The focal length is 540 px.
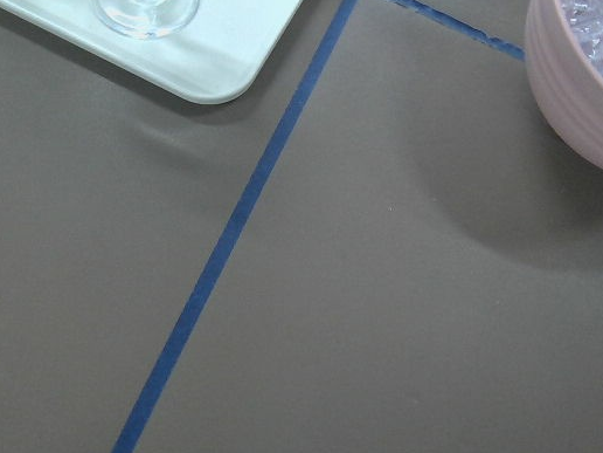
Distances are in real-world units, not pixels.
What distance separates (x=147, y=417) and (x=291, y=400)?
0.08 m

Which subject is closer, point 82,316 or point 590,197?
point 82,316

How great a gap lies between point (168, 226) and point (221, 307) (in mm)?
57

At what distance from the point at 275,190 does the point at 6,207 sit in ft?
0.51

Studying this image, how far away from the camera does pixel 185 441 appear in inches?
11.10

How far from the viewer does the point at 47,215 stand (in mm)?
317

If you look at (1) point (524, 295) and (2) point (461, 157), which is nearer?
(1) point (524, 295)

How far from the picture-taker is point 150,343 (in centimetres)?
29.7

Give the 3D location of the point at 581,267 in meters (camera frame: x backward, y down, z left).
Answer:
(-0.326, 0.025, -0.170)

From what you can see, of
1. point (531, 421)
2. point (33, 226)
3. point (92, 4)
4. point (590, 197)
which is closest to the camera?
point (531, 421)

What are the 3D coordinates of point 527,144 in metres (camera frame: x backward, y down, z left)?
(-0.351, -0.053, -0.147)

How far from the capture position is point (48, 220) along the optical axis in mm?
316

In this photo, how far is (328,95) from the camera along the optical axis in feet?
1.16

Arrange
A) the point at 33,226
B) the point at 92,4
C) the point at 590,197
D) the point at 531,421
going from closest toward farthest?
the point at 531,421, the point at 33,226, the point at 590,197, the point at 92,4

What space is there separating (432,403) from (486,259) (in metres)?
0.09

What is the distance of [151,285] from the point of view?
1.008ft

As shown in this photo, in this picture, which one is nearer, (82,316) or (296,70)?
(82,316)

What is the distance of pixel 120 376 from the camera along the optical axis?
11.43 inches

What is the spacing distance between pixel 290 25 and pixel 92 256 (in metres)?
0.20

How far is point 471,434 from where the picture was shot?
0.29m

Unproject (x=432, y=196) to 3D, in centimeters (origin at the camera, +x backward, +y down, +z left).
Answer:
(-33.6, -1.9, -8.1)

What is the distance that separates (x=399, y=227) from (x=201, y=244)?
0.387 feet

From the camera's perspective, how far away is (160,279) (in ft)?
1.01
